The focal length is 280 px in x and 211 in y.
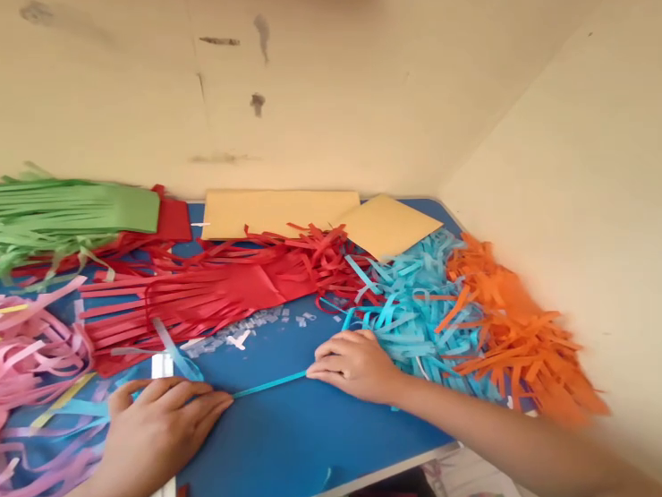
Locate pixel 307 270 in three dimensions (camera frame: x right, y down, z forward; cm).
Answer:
(-3.6, 4.8, 44.8)

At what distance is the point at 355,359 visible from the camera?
0.309 m

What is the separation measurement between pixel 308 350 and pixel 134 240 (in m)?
0.334

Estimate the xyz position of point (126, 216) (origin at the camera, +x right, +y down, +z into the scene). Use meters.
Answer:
(-0.307, -0.062, 0.458)

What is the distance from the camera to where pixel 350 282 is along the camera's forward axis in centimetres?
46.4

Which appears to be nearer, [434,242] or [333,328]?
[333,328]

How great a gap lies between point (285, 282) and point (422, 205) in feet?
1.371

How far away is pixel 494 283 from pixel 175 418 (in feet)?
1.594

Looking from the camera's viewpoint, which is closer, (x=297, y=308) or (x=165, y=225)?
(x=297, y=308)

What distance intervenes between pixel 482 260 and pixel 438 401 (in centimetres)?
36.1

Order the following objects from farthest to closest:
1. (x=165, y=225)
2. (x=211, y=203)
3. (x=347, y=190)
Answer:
(x=347, y=190)
(x=211, y=203)
(x=165, y=225)

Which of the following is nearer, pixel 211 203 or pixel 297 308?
pixel 297 308

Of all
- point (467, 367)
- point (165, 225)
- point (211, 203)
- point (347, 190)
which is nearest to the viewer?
point (467, 367)

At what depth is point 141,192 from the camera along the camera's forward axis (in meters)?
0.501

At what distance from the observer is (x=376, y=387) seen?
0.296 meters

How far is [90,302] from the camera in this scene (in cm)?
37.8

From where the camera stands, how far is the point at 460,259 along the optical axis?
520mm

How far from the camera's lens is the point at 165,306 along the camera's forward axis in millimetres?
383

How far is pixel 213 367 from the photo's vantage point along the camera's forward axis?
0.341 metres

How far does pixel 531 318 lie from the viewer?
423mm

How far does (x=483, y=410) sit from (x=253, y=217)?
1.689 feet

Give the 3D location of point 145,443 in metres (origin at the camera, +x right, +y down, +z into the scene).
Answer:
(-0.158, 0.220, 0.228)

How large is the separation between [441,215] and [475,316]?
33.1cm
